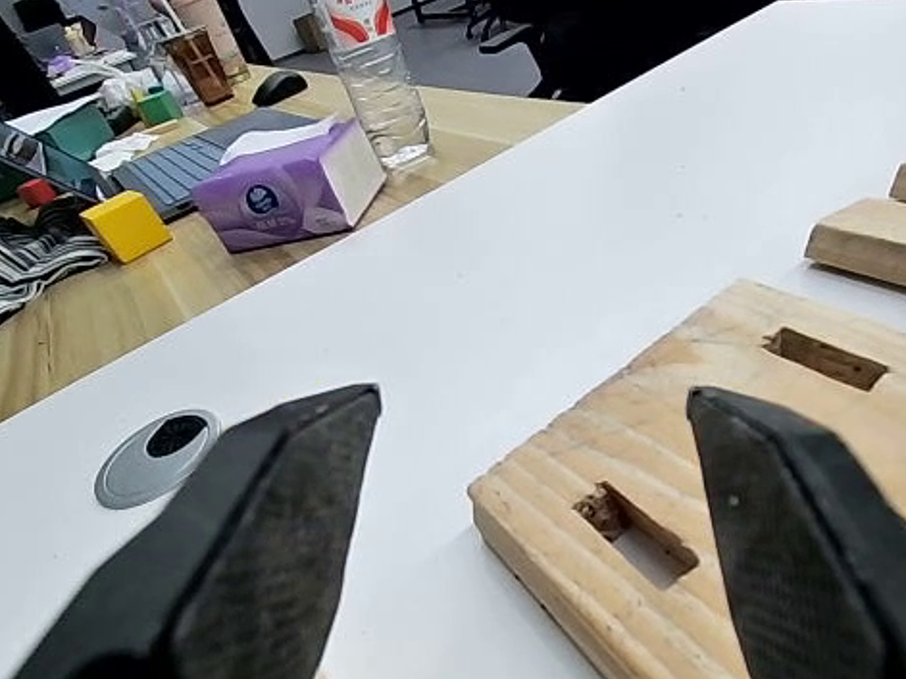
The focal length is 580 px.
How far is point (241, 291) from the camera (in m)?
0.43
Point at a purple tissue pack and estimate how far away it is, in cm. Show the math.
Pixel: (310, 187)
Edge pixels: (208, 221), (379, 163)
Apparent size = √((379 - 208)² + (221 - 163)²) = 181 px
True size ≈ 14.3 cm
Distance from the camera = focal length · true size / apparent size = 580 · 14.3 / 181 = 45.8 cm
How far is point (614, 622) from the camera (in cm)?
14.2
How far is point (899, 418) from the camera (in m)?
0.17
